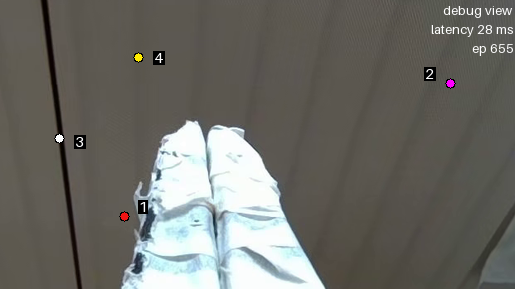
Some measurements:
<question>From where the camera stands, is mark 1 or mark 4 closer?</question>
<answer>Mark 4.</answer>
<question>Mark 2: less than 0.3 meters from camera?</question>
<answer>No.</answer>
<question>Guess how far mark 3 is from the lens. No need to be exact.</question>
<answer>Approx. 0.43 meters.</answer>
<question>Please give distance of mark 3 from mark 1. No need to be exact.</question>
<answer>Approx. 0.11 meters.</answer>
